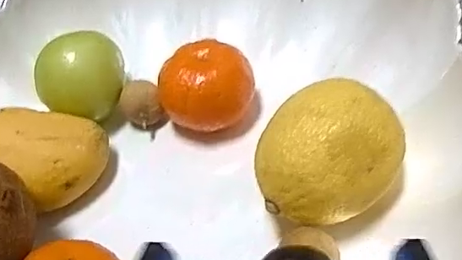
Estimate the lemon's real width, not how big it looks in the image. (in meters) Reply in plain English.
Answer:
The estimated width of the lemon is 0.061 metres.
